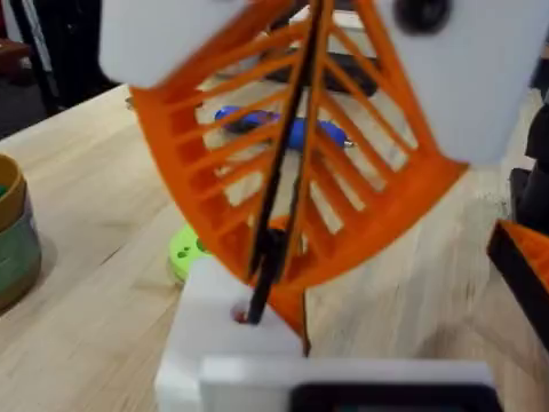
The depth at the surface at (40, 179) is 54.2 cm.
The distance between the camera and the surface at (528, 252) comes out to 17.2 cm.
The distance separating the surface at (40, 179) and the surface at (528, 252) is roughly 54.9 cm.
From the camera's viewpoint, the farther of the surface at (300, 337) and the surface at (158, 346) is the surface at (158, 346).
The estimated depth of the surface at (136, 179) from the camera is 54.1 cm.
